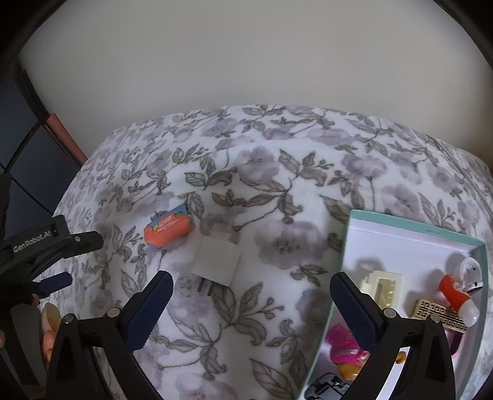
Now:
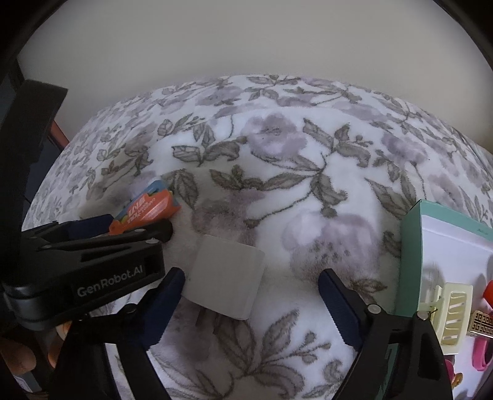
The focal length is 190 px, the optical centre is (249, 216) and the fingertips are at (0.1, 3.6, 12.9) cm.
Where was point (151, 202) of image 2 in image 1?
[177, 220]
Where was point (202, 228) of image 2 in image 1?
[206, 232]
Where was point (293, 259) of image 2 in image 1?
[261, 251]
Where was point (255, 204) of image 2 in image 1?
[240, 216]
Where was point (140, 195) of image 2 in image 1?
[167, 213]
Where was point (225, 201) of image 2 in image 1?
[221, 214]
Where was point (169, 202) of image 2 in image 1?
[189, 221]
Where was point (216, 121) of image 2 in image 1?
[216, 153]
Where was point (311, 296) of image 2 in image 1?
[272, 273]
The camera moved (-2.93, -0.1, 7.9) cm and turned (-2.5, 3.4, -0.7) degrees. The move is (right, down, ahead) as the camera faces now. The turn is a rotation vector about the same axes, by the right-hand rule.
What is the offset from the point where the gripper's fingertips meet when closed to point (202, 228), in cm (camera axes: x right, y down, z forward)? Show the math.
In image 1: (206, 232)
Lens distortion: small
Without the rotation = (206, 232) rotated by (2.5, -3.4, 0.7) degrees = (194, 223)
Shift in x = 194 - 202 = -8 px, too small to triangulate
Estimated depth ≈ 14.6 cm
Right of the camera = (x - centre x) · depth / focal length = (202 - 249) · 14.6 / 190 = -3.6 cm
Down from the camera = (y - centre y) · depth / focal length = (228 - 216) · 14.6 / 190 = 0.9 cm
From the fingertips = (right, down, depth) - fingertips = (-3.6, 0.9, 14.6) - (0.1, 3.6, 12.9) = (-3.7, -2.7, 1.7) cm
Is that point where the fingertips would close? no
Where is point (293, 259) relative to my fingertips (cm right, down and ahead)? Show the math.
In image 1: (261, 251)
Lens distortion: small
Without the rotation = (261, 251) rotated by (2.5, -3.4, 0.7) degrees = (249, 243)
Shift in x = 249 - 293 = -44 px
Pixels from centre = 249 - 249 = 0 px
Depth = (focal length · move right - pixels from centre · move ahead) / shift = (190 · (-2.93) - 0 · 7.9) / (-44) = (-556.7 - 0) / (-44) = -556.7 / (-44) = 12.7 cm
Right of the camera = (x - centre x) · depth / focal length = (293 - 249) · 12.7 / 190 = 2.9 cm
Down from the camera = (y - centre y) · depth / focal length = (259 - 216) · 12.7 / 190 = 2.9 cm
From the fingertips = (right, down, depth) - fingertips = (2.9, 2.9, 12.7) - (0.1, 3.6, 12.9) = (2.8, -0.7, -0.2) cm
Is that point where the fingertips would close? maybe
